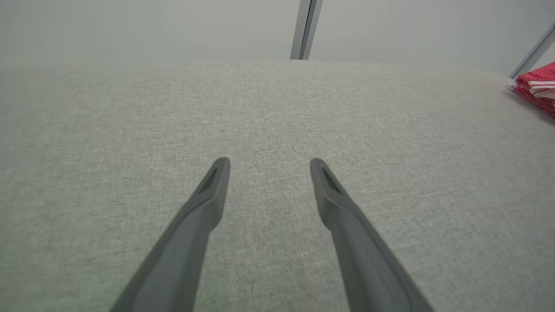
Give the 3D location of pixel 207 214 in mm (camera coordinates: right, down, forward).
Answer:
(-25, 23, 75)

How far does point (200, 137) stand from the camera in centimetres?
16.4

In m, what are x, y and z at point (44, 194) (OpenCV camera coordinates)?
(-0.136, 0.026, 0.118)

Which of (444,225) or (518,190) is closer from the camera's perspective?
(444,225)

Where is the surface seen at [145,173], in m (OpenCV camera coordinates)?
(-0.084, 0.015, 0.135)

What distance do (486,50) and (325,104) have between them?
0.97 meters

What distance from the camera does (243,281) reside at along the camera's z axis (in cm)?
9.9

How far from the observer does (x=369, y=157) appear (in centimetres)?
16.8

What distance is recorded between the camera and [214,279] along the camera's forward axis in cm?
9.8

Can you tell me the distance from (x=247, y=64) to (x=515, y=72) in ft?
4.07

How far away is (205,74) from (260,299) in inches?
9.27

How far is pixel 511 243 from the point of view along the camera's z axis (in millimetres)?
131

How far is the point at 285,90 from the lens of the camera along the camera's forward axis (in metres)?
0.23

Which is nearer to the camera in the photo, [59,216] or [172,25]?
[59,216]

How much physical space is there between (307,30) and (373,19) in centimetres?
20.1

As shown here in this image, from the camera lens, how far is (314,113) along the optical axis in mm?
203

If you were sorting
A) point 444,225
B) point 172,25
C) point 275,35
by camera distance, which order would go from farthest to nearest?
point 275,35
point 172,25
point 444,225

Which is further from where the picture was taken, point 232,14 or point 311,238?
point 232,14

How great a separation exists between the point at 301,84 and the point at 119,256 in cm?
21.9

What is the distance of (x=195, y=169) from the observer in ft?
0.47

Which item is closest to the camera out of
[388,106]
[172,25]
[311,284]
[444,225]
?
[311,284]

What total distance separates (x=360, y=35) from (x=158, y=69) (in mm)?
605

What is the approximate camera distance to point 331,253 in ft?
0.37
